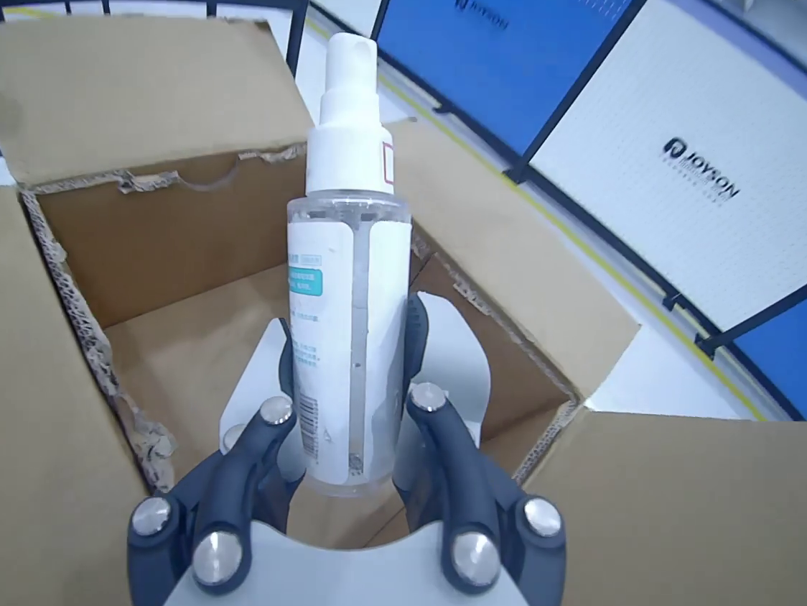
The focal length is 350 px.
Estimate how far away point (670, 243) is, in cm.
181.7
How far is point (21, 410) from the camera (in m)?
0.131
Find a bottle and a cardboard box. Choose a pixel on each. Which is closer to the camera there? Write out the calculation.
Bottle: pixel (349, 233), depth ≈ 9.3 cm
Cardboard box: pixel (151, 144), depth ≈ 24.4 cm
Comparison: 9.3 < 24.4
Closer to the camera: bottle
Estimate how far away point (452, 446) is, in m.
0.074
